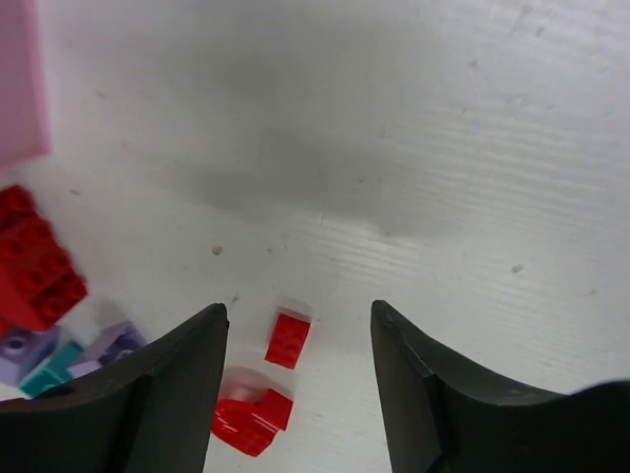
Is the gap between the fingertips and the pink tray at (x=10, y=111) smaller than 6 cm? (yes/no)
No.

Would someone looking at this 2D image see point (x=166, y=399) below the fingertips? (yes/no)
Yes.

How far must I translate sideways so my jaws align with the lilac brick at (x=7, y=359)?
Left by 14.8 cm.

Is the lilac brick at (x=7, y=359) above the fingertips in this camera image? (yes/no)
No.

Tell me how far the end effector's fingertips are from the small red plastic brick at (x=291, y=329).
About 5.5 cm.

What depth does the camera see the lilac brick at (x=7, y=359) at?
About 20.7 cm.

